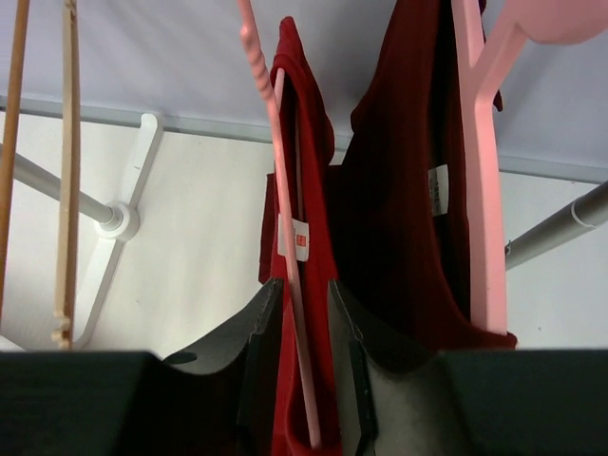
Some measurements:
Query: What's the camera depth reading for pixel 165,321? A rough figure will do.
Result: 52 centimetres.
Query: Of pixel 101,93 and pixel 128,332, which one is farther from the camera?
Result: Pixel 101,93.
Query: Depth of pixel 233,170 minus depth of pixel 324,38? A rough figure will do.
Result: 17 centimetres.
Query: Give the 3D distance separating pixel 467,74 and pixel 235,346. A rough figure will do.
Result: 14 centimetres.
Query: does the camera sit more than 30 centimetres from pixel 467,74
Write 1 for yes and 0 for no.
Result: 0
Query: Depth to pixel 235,346, please. A rough figure will do.
Result: 8 centimetres.
